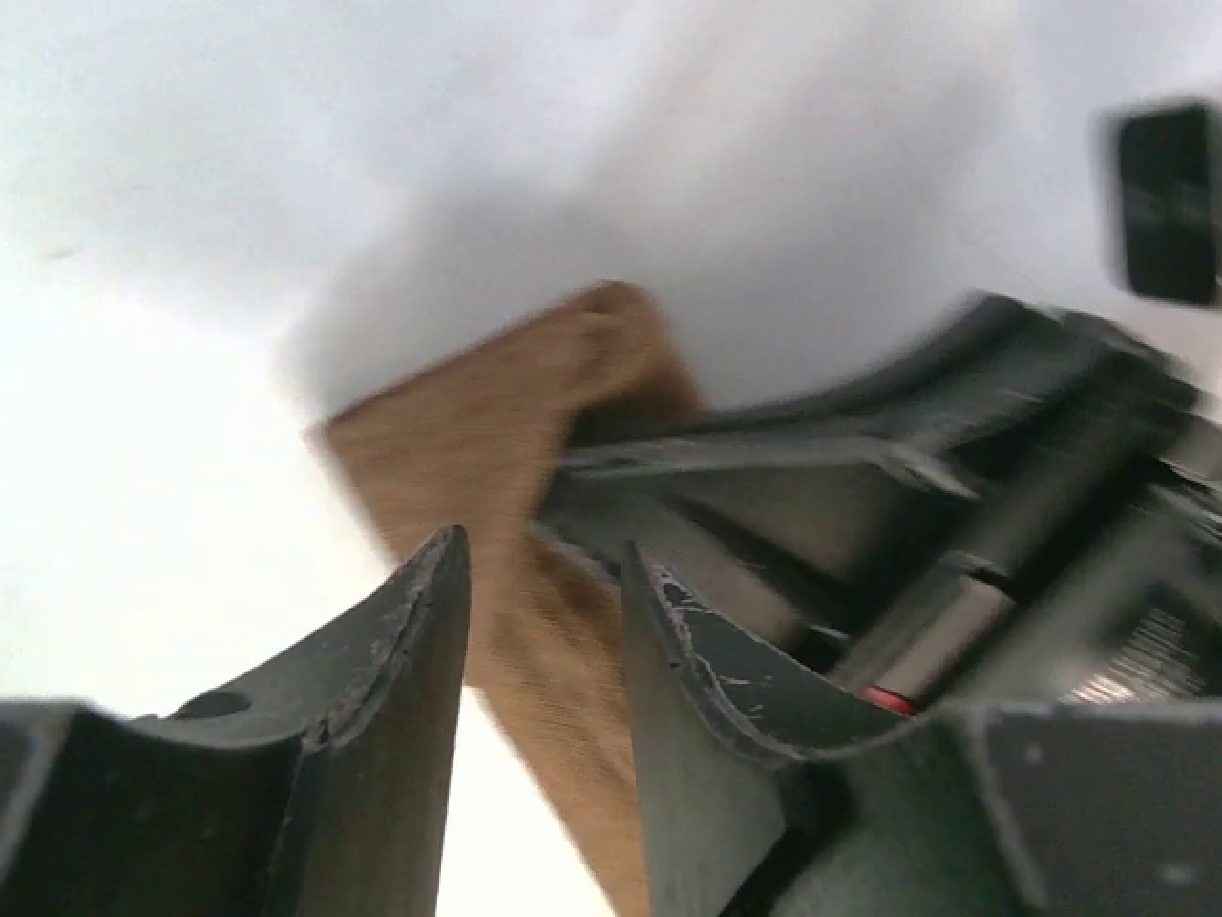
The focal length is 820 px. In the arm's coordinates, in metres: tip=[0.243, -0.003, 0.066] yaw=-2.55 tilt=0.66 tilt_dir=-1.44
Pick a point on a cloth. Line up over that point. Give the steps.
Cloth: at (445, 447)
Spot straight below the gripper: (464, 470)
Offset right in the image ≈ -0.009 m
Offset up in the image ≈ 0.012 m
Image right, in the arm's axes = (cos(yaw), sin(yaw)) = (cos(-2.55), sin(-2.55)) = (-0.830, -0.558)
Image up, in the arm's axes = (-sin(yaw), cos(yaw)) = (0.558, -0.830)
Move = offset right × image right + offset up × image up = -0.009 × (-0.830, -0.558) + 0.012 × (0.558, -0.830) = (0.014, -0.005) m
Goal = tip + move = (0.243, -0.003) + (0.014, -0.005) = (0.257, -0.008) m
Distance to move = √(0.014² + (-0.005)²) = 0.015 m
Already lined up (within 0.02 m)? 0.015 < 0.02, so yes
